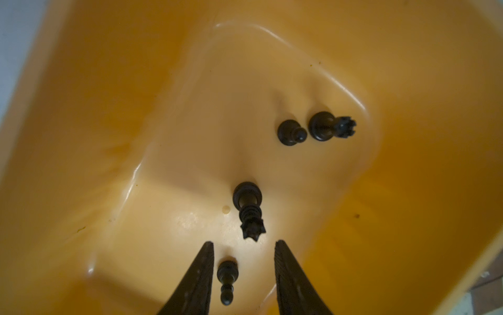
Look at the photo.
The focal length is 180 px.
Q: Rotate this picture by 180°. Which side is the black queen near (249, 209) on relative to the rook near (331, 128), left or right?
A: right
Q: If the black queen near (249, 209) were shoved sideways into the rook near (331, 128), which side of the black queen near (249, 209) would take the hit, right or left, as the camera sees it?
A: right
